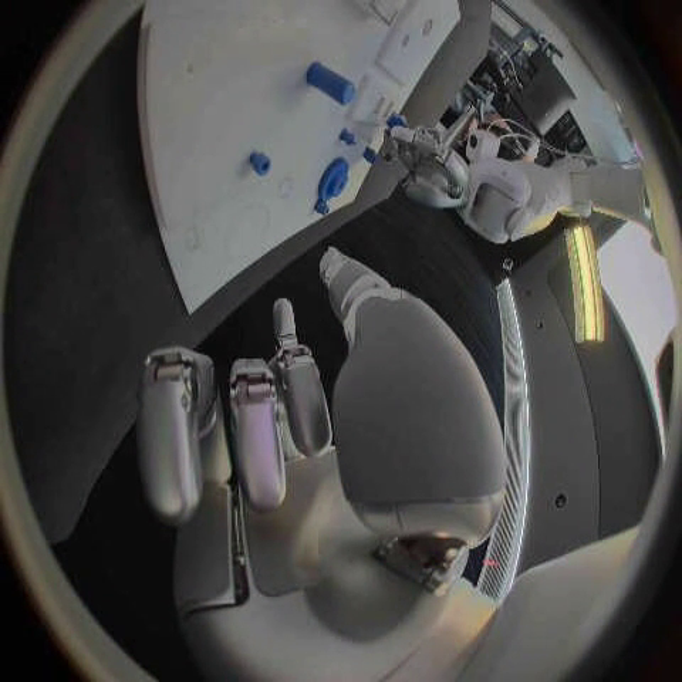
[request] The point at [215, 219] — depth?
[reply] About 0.138 metres from the camera.
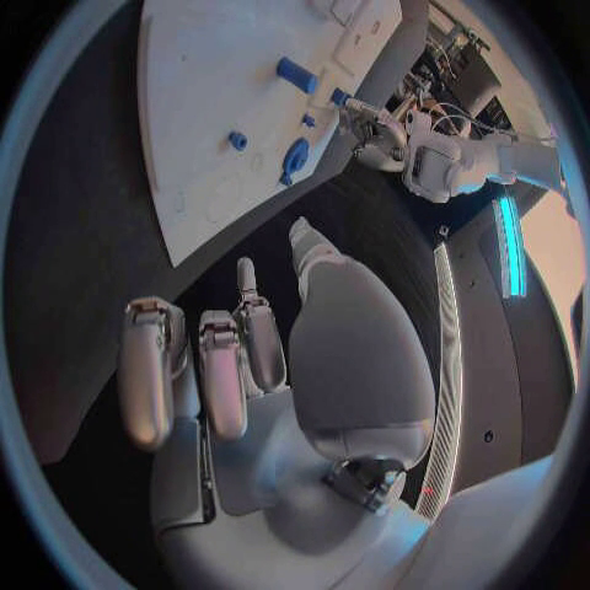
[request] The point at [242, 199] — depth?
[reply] About 0.238 metres from the camera.
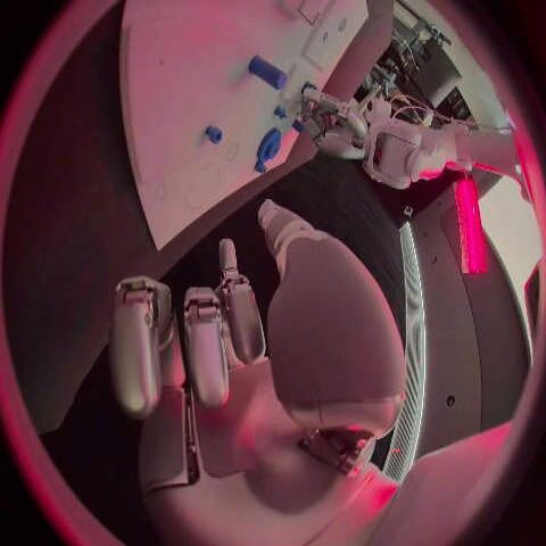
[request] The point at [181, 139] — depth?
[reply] About 0.107 metres from the camera.
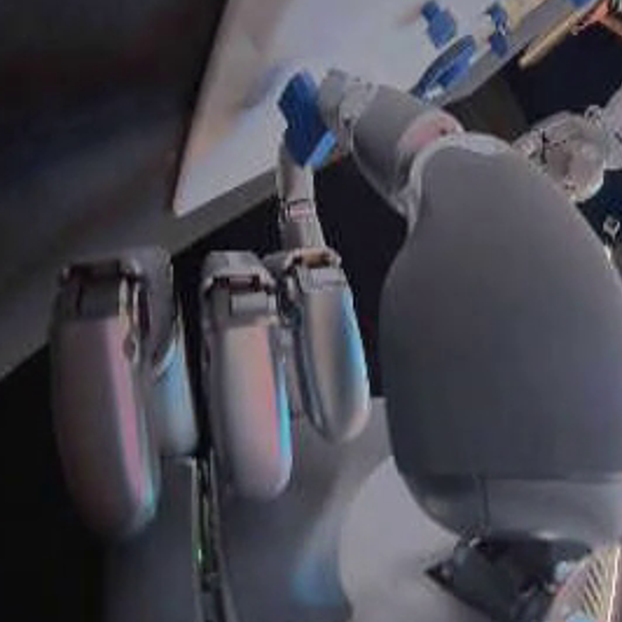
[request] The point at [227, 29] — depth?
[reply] About 0.078 metres from the camera.
